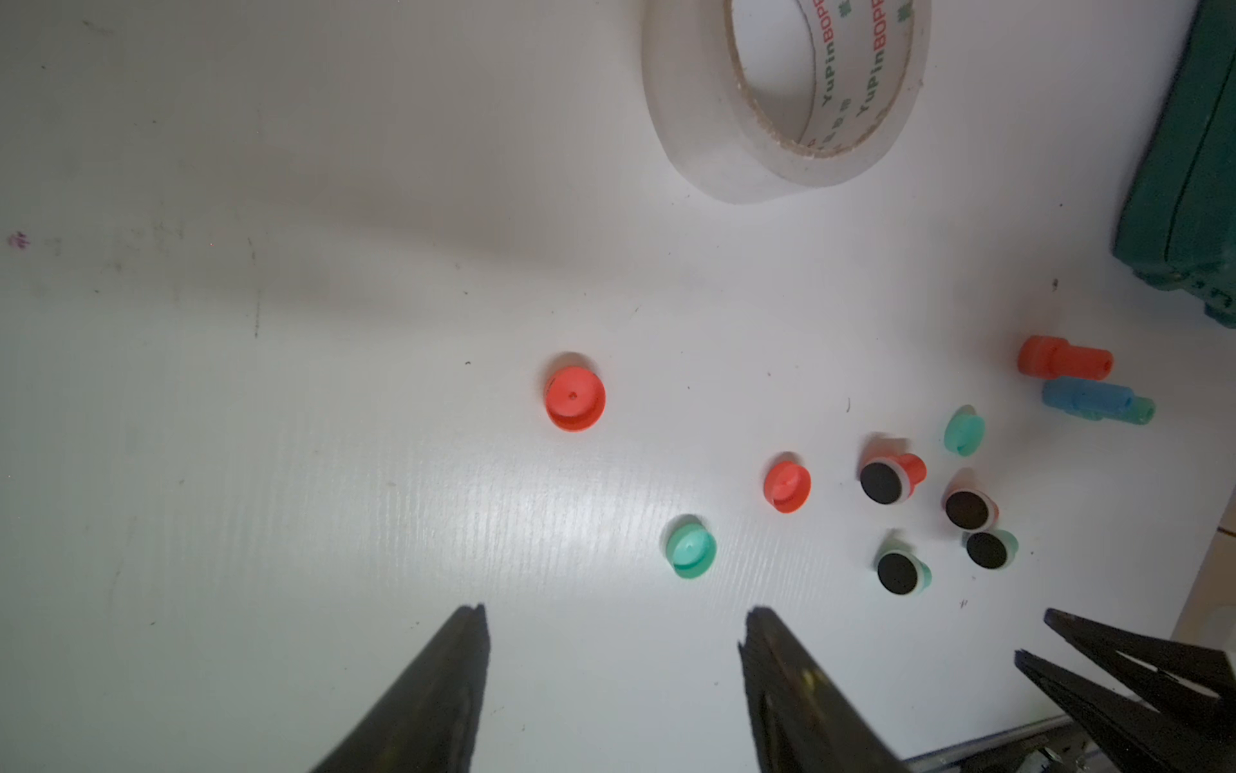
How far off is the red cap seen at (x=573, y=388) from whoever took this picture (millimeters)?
187 mm
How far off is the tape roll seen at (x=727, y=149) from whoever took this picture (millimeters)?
153 mm
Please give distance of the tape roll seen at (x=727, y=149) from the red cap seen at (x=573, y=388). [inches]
4.1 in
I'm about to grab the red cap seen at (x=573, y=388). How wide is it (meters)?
0.026 m
